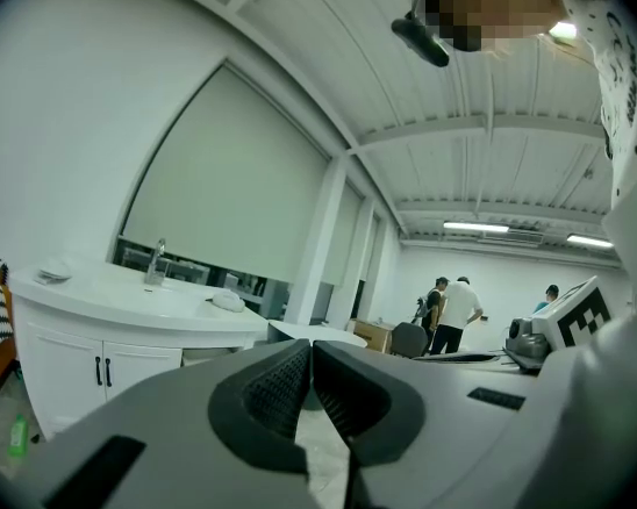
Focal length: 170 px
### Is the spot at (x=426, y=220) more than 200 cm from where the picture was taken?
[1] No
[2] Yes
[2]

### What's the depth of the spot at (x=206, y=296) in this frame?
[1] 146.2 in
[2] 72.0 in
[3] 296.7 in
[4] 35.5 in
[4]

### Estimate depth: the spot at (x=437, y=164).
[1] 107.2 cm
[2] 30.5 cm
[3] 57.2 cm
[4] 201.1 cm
[4]

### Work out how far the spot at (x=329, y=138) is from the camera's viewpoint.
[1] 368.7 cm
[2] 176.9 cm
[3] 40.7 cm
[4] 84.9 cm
[2]

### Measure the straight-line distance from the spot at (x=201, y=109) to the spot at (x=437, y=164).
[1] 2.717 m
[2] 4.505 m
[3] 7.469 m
[1]

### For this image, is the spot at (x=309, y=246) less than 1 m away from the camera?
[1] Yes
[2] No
[2]

